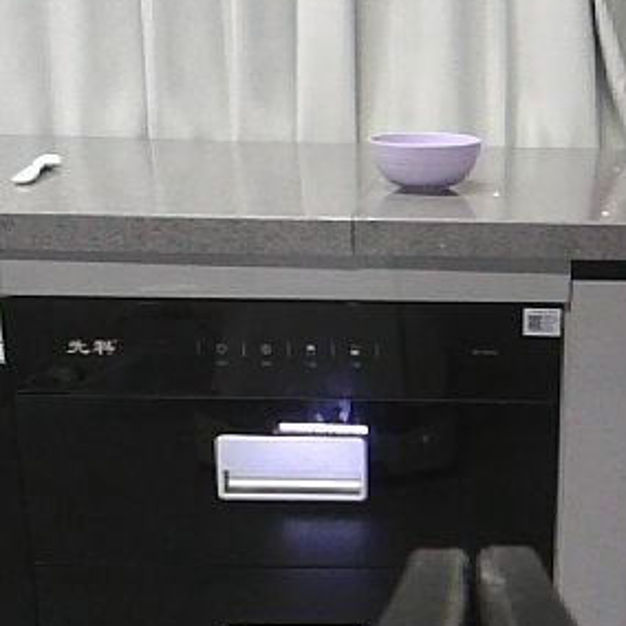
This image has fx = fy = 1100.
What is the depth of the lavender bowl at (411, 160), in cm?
125.4
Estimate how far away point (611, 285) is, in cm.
115.6
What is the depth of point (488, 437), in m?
1.215
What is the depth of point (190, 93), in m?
1.723
